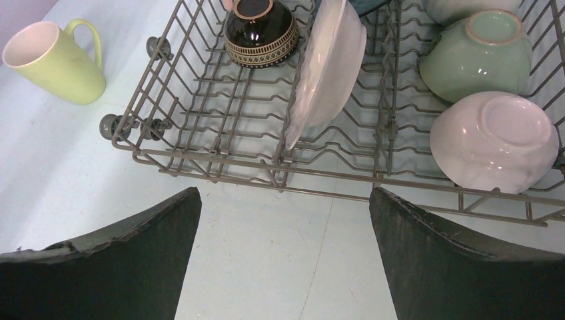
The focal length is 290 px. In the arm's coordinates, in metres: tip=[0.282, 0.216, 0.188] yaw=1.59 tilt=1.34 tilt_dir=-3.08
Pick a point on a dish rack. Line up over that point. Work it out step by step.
Dish rack: at (200, 126)
Where the gripper would land: (318, 248)
Error right in the image ≈ -0.152 m
Error up in the image ≈ 0.167 m
Image right, in the arm's axes = (cos(yaw), sin(yaw)) = (cos(1.59), sin(1.59)) = (-0.019, 1.000)
Image up, in the arm's axes = (-sin(yaw), cos(yaw)) = (-1.000, -0.019)
Move = error right × image right + error up × image up = -0.152 × (-0.019, 1.000) + 0.167 × (-1.000, -0.019) = (-0.164, -0.155) m
New position = tip + move = (0.282, 0.216) + (-0.164, -0.155) = (0.118, 0.061) m
Distance to move = √((-0.164)² + (-0.155)²) = 0.226 m
Lined up before moving (within 0.02 m)? 0.226 ≥ 0.02, so no
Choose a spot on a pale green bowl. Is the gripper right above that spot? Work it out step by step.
Pale green bowl: at (477, 61)
Where the gripper would land: (318, 248)
Error right in the image ≈ 0.187 m
Error up in the image ≈ 0.179 m
Image right, in the arm's axes = (cos(yaw), sin(yaw)) = (cos(1.59), sin(1.59)) = (-0.019, 1.000)
Image up, in the arm's axes = (-sin(yaw), cos(yaw)) = (-1.000, -0.019)
Move = error right × image right + error up × image up = 0.187 × (-0.019, 1.000) + 0.179 × (-1.000, -0.019) = (-0.183, 0.184) m
New position = tip + move = (0.282, 0.216) + (-0.183, 0.184) = (0.099, 0.400) m
Distance to move = √((-0.183)² + 0.184²) = 0.260 m
Lined up (within 0.02 m)? 0.260 ≥ 0.02, so no
